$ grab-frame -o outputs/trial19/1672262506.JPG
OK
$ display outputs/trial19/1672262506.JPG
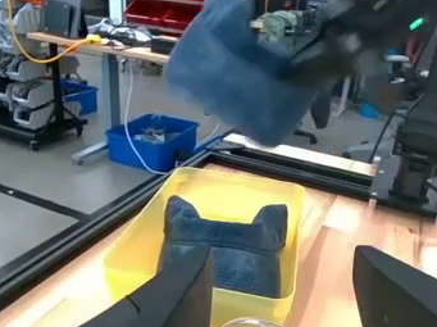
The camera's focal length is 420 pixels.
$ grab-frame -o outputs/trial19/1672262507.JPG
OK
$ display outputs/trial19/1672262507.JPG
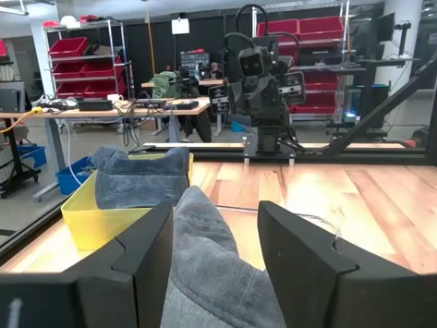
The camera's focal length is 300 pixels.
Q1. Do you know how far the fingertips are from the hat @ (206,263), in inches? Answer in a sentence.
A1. From the fingertips, the distance to the hat @ (206,263) comes to 4.1 inches.

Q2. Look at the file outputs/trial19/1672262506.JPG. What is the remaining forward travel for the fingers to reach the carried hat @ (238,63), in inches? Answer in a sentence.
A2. Ignoring sideways offset, the carried hat @ (238,63) is ahead of the fingertips along the approach axis by 13.0 inches.

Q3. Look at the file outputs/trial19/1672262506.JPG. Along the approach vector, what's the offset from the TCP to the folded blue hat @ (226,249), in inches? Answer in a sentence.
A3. The approach depth from the fingertips to the folded blue hat @ (226,249) is about 8.0 inches.

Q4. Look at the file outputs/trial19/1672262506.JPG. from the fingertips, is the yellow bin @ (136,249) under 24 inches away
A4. Yep.

